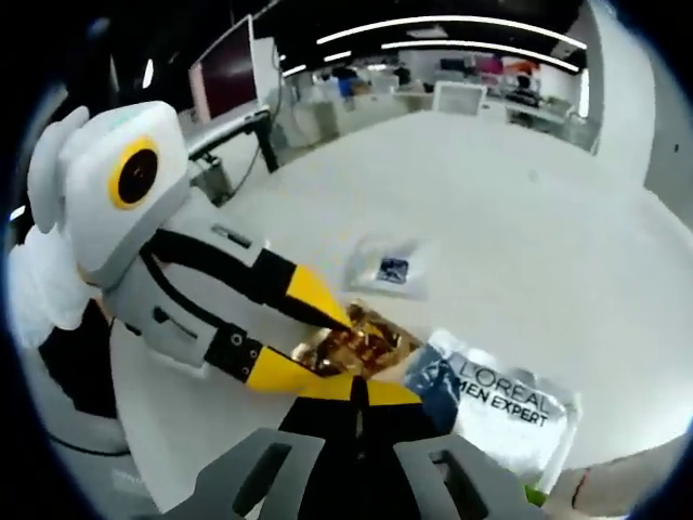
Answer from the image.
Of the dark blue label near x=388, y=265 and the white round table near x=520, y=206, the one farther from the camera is the white round table.
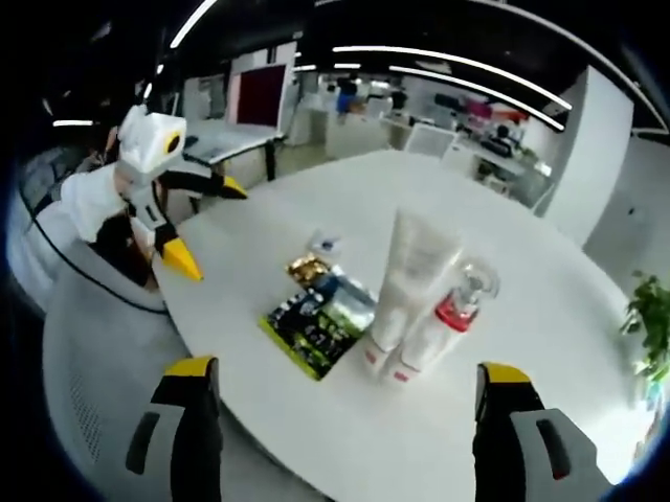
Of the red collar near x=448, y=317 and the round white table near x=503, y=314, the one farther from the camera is the round white table.
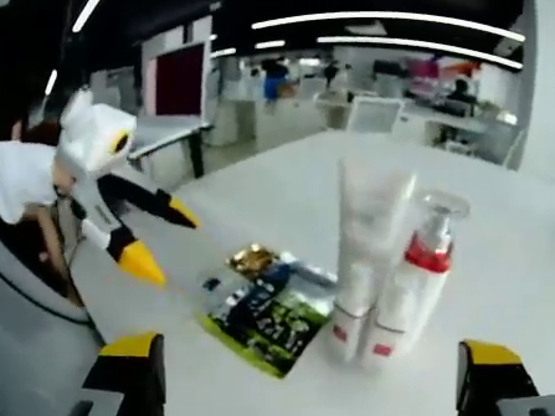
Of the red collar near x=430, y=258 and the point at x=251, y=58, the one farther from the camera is the point at x=251, y=58.
